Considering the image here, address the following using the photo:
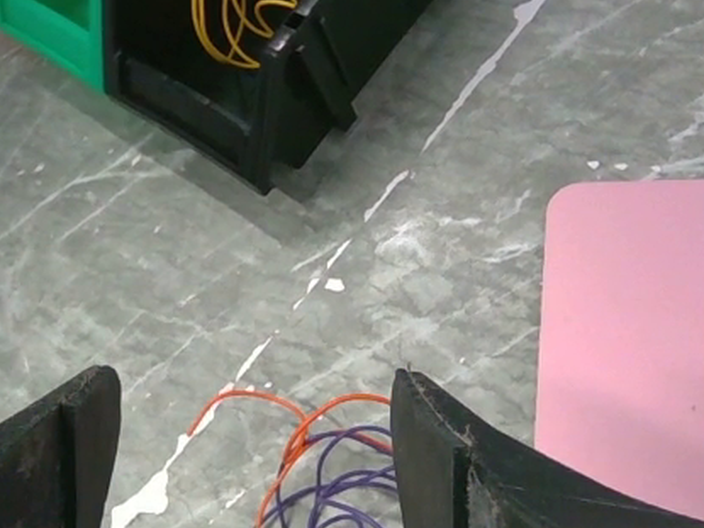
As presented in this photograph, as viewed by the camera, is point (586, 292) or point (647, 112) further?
point (647, 112)

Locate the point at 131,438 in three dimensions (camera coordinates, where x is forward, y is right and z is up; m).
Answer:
(0.331, -0.103, -0.081)

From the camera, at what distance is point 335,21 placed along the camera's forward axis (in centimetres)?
31.9

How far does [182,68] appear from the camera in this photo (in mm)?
400

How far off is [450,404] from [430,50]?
286 millimetres

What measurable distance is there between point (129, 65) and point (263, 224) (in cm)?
10.7

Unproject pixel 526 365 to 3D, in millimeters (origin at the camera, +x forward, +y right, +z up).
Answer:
(297, 68, -40)

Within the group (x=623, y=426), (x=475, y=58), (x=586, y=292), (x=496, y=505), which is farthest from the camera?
(x=475, y=58)

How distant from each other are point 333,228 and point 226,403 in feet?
0.311

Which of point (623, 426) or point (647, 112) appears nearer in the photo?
point (623, 426)

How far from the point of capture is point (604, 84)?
33.9 cm

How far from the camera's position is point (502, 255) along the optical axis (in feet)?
1.048

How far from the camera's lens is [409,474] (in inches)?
4.90

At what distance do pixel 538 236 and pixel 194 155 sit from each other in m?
0.183

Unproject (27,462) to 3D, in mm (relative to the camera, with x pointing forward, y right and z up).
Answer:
(92, -43, -26)

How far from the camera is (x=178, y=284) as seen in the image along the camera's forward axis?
14.13 inches

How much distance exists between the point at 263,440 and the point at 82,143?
0.215 metres

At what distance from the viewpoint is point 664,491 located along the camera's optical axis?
0.869 ft

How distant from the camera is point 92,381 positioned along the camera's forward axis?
0.421 ft

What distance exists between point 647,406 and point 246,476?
160 millimetres

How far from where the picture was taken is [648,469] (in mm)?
269

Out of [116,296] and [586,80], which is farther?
[116,296]

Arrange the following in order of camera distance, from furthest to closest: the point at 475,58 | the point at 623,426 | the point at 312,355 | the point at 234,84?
the point at 234,84 > the point at 475,58 > the point at 312,355 > the point at 623,426
